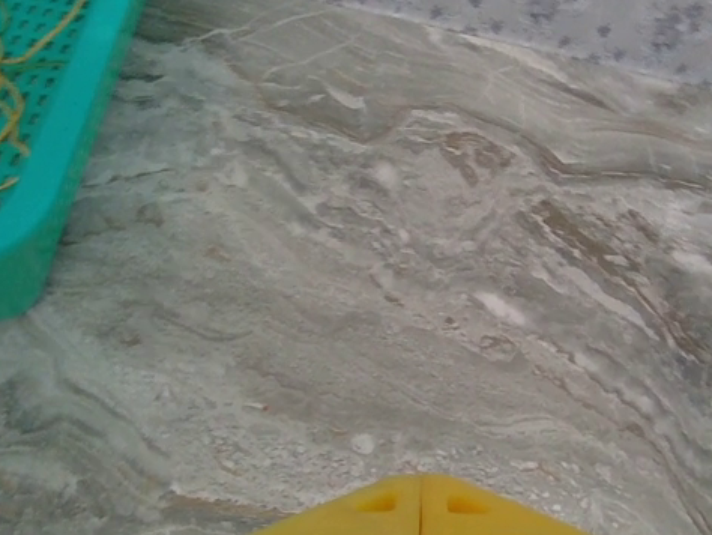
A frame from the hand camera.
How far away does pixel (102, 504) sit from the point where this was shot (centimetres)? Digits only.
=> 24.8
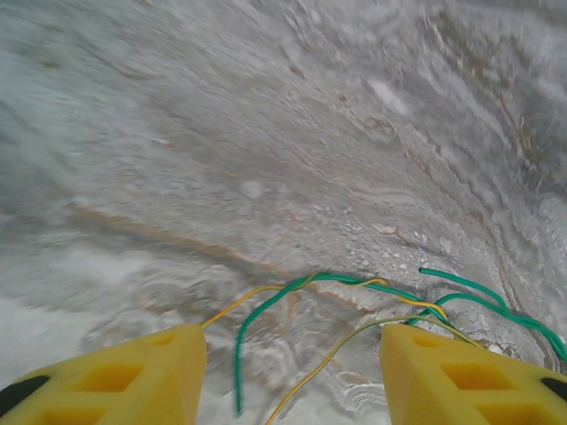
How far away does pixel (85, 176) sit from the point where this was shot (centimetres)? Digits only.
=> 16.8
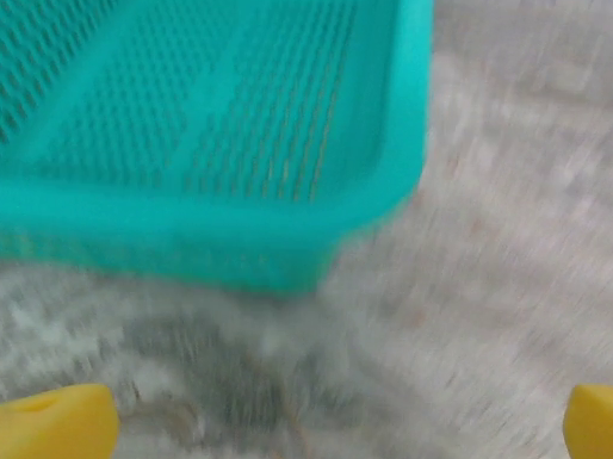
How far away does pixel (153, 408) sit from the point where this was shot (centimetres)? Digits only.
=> 20.0
